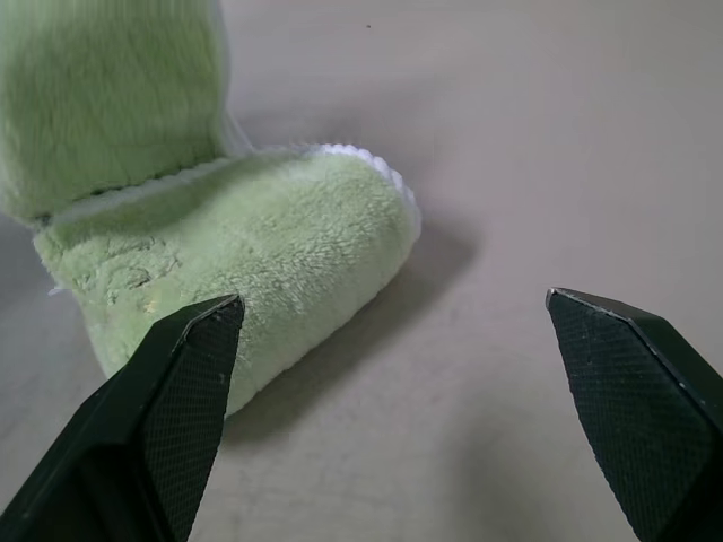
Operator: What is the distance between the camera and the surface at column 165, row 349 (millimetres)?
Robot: 70 millimetres
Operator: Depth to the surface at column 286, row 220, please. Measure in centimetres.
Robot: 16.4 centimetres
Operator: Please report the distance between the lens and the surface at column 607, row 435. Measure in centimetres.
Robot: 7.8 centimetres
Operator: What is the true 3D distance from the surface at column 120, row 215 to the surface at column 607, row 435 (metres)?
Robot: 0.175 metres
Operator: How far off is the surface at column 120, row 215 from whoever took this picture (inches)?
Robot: 6.9 inches
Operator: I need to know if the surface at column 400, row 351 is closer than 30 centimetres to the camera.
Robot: Yes
